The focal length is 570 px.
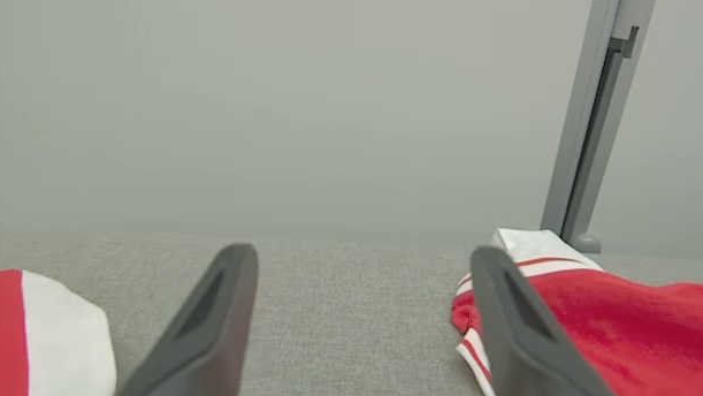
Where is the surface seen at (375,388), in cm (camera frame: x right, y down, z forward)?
(1.2, 9.4, 27.2)

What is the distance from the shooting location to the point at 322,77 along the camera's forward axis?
25.71 inches

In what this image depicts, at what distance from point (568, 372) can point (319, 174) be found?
0.63m

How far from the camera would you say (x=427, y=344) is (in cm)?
30.5

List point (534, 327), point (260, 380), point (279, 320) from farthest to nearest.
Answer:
point (279, 320)
point (260, 380)
point (534, 327)

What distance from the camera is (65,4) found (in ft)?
2.08

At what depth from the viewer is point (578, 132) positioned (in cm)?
67.2

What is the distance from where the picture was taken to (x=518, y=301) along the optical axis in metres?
0.09

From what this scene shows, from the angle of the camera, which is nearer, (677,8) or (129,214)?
(677,8)

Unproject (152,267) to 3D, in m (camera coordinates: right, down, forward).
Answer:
(-0.133, 0.048, 0.382)

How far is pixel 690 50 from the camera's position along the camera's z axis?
62.4cm

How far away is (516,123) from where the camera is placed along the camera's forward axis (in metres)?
0.67

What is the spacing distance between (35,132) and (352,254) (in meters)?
0.49

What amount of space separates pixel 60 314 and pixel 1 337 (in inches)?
1.01

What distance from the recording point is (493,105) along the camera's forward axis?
2.160ft

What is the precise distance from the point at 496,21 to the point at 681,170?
0.31m

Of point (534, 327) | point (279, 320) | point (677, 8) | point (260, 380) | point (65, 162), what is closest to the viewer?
point (534, 327)

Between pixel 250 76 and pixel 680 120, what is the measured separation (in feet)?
1.68

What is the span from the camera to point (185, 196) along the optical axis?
2.367 ft

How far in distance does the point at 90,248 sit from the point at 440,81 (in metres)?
0.41

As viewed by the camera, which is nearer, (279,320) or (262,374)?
(262,374)

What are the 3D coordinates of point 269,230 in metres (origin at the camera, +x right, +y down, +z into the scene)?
(-0.105, 0.044, 0.729)

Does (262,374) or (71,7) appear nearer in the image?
(262,374)
